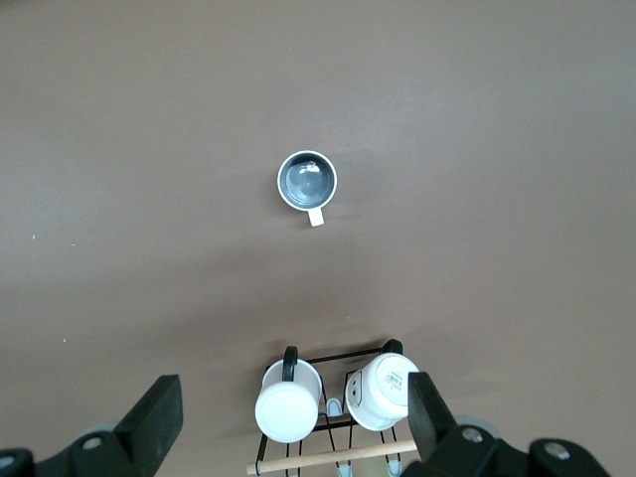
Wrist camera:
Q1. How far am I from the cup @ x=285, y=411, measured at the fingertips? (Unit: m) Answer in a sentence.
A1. The cup @ x=285, y=411 is located 0.399 metres from the end effector's fingertips.

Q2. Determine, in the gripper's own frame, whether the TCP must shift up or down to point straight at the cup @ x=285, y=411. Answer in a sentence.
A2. In the gripper's frame, pointing straight at the cup @ x=285, y=411 requires the gripper to move down.

